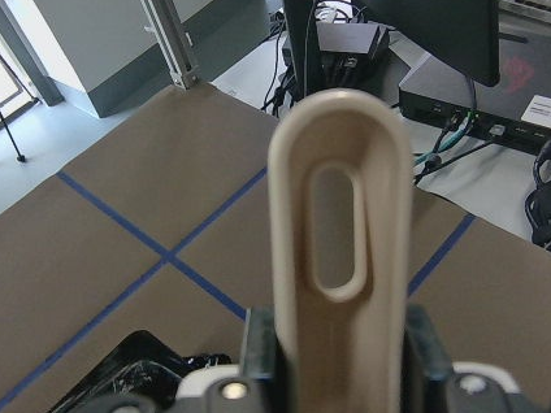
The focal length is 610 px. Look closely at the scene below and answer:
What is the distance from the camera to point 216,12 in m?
2.341

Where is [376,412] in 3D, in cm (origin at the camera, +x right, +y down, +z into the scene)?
(2.4, 4.9, 14.6)

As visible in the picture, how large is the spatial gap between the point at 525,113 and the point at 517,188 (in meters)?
0.094

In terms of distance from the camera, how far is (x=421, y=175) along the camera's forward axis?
72.9 cm

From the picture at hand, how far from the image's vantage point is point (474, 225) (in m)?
0.623

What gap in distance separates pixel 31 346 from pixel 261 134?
1.183ft

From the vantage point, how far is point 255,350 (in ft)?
0.429

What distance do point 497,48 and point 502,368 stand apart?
312mm

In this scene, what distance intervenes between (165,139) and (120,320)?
26.5cm

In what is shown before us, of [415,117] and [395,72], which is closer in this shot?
[415,117]

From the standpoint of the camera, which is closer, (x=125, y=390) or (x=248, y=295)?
(x=125, y=390)

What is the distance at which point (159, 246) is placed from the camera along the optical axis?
0.696 metres

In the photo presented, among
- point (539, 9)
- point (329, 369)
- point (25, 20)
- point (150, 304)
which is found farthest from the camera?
point (25, 20)

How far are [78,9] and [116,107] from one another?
38.3 cm

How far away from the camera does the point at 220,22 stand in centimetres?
237.3

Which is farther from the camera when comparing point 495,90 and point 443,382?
point 495,90

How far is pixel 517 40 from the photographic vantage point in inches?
32.24

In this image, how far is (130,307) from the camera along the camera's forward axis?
652mm

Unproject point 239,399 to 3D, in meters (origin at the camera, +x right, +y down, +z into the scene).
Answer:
(-0.006, 0.034, 0.110)

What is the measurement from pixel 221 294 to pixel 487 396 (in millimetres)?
544

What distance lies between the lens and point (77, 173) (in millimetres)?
803

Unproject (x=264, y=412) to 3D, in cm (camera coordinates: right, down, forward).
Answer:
(-0.2, 3.5, 10.5)

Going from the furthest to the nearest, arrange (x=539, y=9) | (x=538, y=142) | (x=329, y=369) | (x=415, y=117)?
(x=539, y=9) > (x=415, y=117) > (x=538, y=142) > (x=329, y=369)
